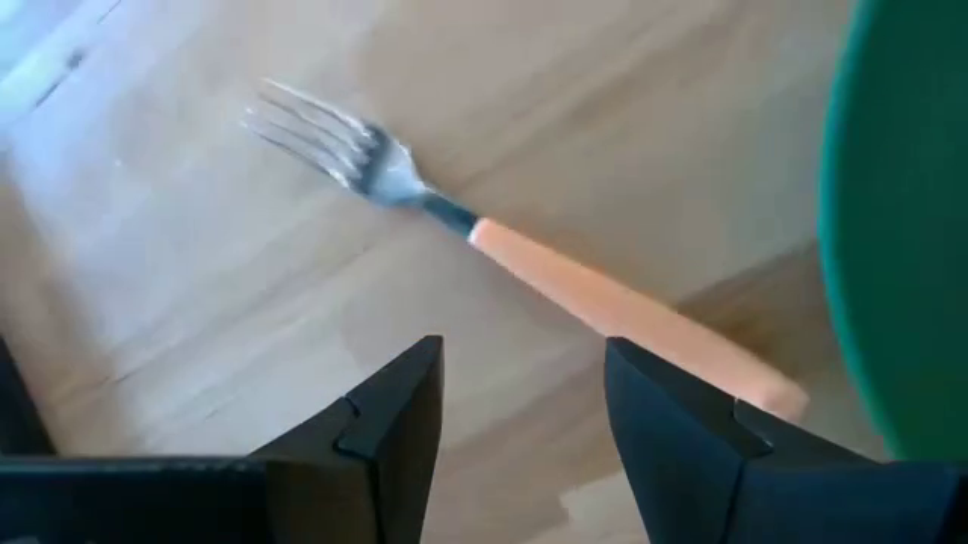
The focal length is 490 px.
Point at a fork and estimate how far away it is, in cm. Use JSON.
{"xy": [344, 144], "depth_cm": 18.2}
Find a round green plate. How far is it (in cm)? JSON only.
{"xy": [896, 157], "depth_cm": 13.0}
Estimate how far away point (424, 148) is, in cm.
17.4
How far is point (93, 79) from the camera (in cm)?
21.4
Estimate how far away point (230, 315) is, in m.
0.205
